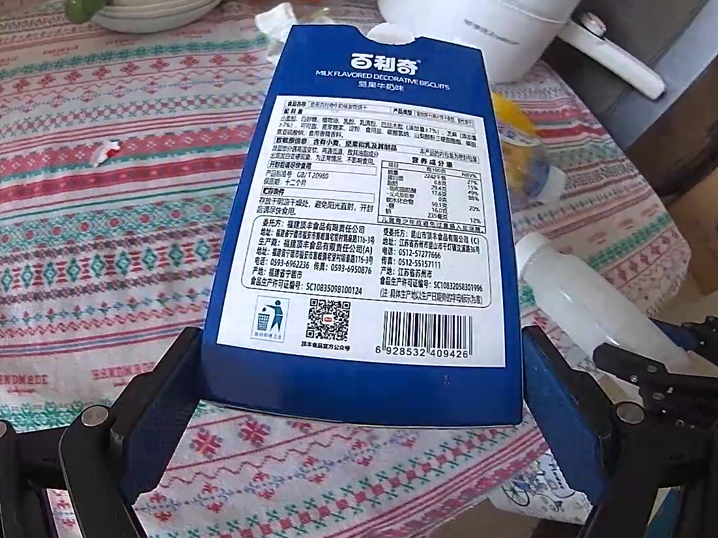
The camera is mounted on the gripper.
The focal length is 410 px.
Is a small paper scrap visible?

yes

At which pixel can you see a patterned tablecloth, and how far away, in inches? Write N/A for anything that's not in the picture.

x=51, y=238, 8 inches

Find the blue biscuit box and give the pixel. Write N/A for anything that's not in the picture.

x=371, y=206

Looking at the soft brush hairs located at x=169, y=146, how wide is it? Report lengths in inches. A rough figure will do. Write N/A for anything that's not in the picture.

N/A

